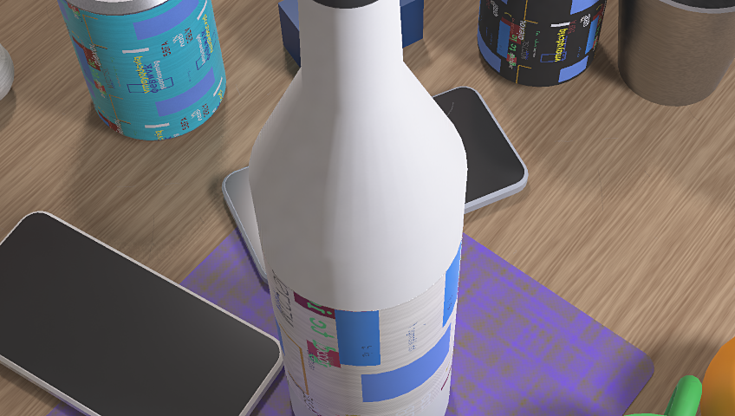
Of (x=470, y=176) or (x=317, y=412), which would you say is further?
(x=470, y=176)

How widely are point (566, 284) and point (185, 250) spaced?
19.3 cm

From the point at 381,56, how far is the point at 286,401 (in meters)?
0.264

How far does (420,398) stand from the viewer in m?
0.517

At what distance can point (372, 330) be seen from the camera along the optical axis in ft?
1.467

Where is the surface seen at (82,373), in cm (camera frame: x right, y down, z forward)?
(-13.5, 7.9, 57.9)

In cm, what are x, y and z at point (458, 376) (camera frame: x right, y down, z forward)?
(4.3, 8.0, 58.3)

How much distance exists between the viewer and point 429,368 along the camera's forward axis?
0.499 metres

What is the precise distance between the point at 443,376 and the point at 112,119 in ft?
0.792

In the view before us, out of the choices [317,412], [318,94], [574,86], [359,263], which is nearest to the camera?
[318,94]

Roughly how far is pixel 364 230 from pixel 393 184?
19mm

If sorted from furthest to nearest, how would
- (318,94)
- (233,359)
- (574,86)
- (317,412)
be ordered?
(574,86) > (233,359) > (317,412) > (318,94)

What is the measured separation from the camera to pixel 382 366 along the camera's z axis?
0.474 m

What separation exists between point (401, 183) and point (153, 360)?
0.774 ft

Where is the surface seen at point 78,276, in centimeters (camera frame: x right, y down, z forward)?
(-14.4, 3.4, 60.8)

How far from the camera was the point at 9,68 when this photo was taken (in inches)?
26.04

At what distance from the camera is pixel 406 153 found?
387 mm

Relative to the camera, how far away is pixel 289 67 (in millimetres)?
687

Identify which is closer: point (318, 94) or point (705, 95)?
point (318, 94)

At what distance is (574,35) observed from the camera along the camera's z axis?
25.06 inches

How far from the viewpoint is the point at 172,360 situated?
1.909ft

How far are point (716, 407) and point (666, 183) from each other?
153mm
